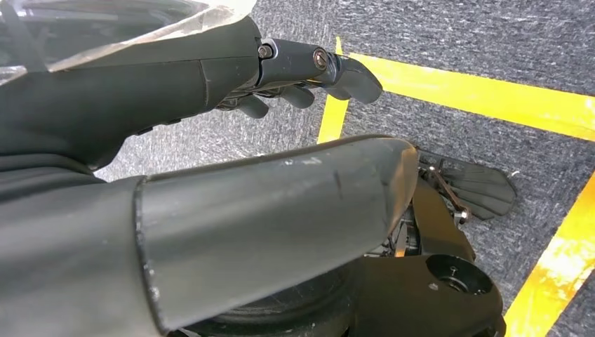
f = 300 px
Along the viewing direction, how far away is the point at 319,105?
746 millimetres.
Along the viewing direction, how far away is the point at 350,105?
698 millimetres.
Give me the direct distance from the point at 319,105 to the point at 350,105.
84 millimetres.
